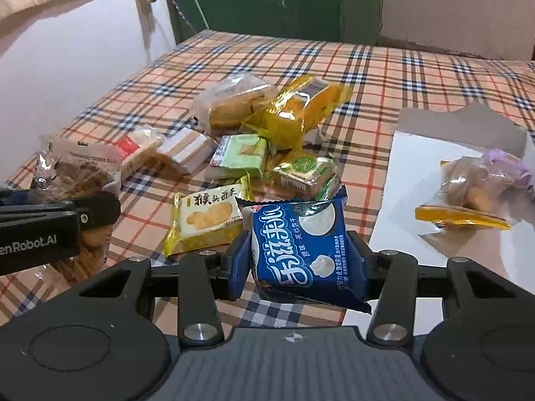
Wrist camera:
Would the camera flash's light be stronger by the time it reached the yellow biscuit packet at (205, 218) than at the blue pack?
no

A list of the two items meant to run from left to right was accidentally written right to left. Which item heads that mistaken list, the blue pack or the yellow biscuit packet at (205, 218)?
the blue pack

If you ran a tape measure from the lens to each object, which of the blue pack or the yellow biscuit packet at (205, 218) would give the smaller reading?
the blue pack

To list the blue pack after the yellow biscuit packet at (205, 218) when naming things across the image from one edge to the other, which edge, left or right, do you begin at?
left

